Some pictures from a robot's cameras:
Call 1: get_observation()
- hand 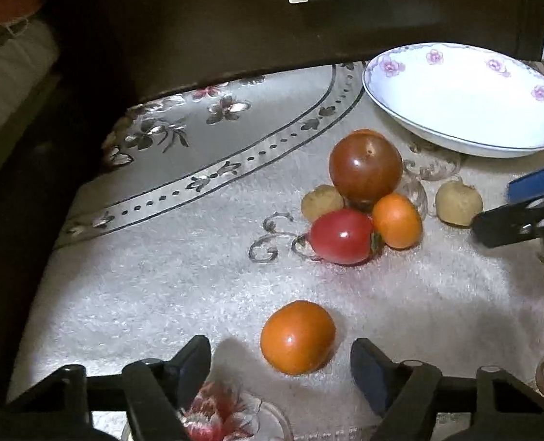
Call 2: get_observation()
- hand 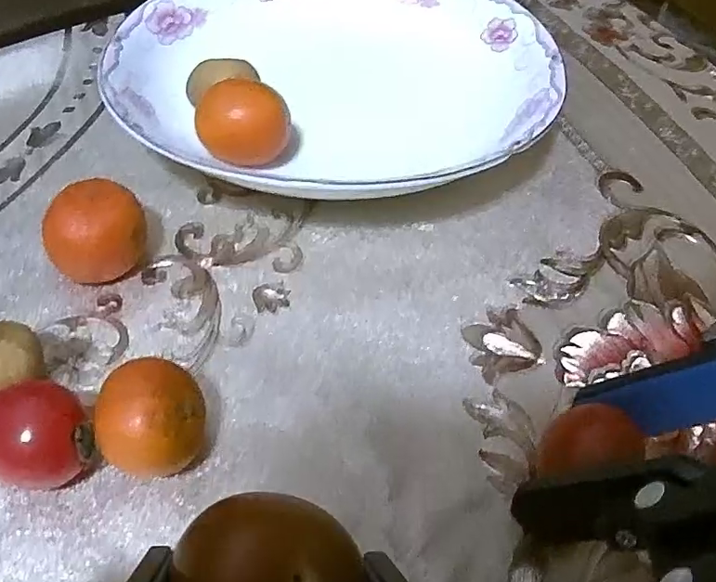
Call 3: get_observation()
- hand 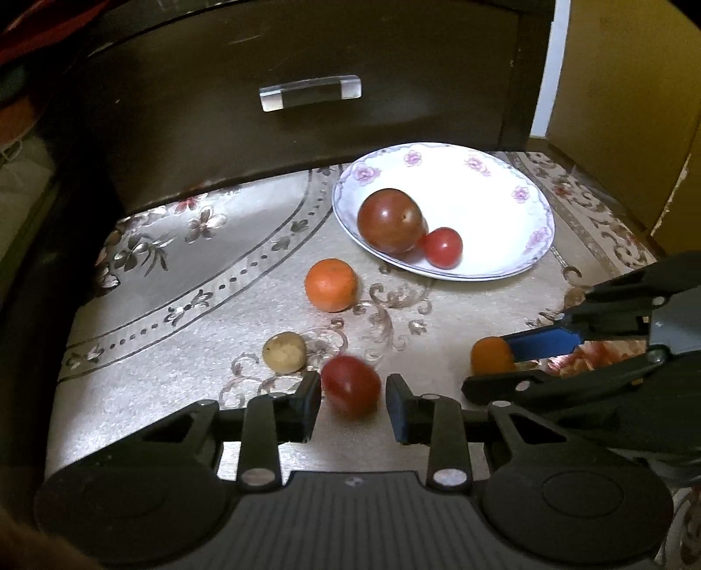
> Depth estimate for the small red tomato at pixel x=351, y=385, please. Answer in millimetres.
147 mm
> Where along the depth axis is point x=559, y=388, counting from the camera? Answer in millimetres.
104 mm
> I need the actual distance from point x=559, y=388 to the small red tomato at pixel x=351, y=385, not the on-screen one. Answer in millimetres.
92 mm
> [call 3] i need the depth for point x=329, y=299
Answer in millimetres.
203 mm
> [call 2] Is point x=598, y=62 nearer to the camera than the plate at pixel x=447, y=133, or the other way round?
the plate at pixel x=447, y=133
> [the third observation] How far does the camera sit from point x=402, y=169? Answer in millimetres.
293 mm
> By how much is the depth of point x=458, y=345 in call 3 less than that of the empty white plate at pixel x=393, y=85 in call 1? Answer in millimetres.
91 mm
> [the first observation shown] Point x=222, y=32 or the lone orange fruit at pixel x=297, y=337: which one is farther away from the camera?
point x=222, y=32
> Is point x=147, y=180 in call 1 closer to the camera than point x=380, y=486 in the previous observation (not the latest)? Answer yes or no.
no
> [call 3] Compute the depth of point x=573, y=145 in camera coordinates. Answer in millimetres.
658 mm
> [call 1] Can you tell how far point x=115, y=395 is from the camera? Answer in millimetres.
88 mm
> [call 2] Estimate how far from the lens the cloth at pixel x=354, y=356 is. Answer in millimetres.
204 mm
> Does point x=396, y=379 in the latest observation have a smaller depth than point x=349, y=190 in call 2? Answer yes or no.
yes
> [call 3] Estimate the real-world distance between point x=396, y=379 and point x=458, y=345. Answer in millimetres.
84 mm
